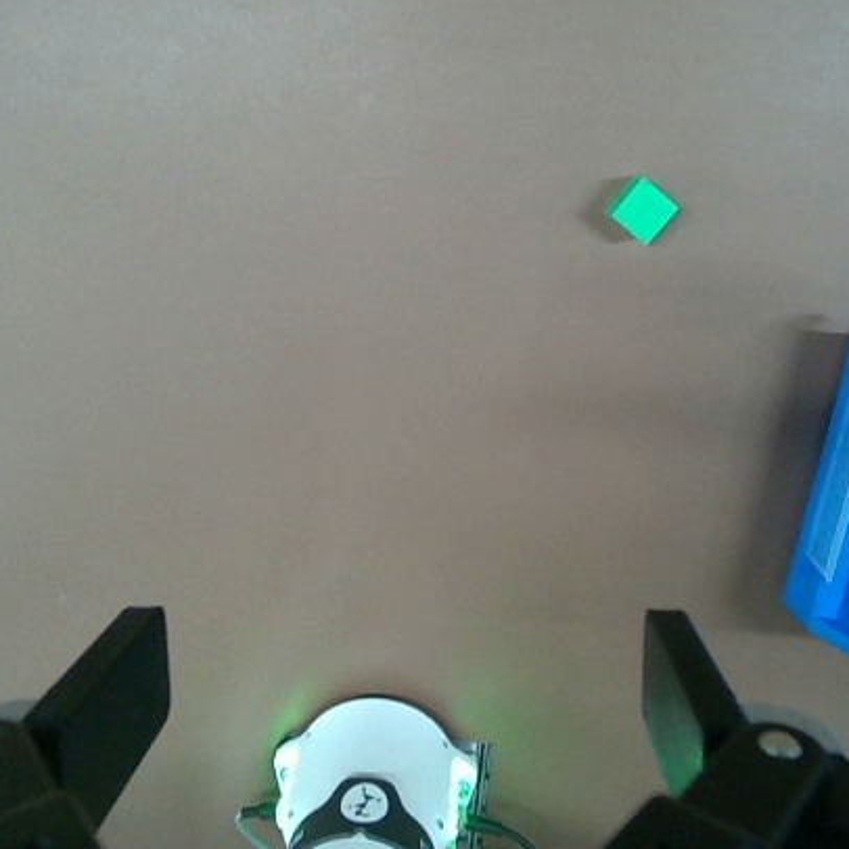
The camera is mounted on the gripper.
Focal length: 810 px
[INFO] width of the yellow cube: Not visible
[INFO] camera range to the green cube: 58 cm
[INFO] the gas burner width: Gas burner not found
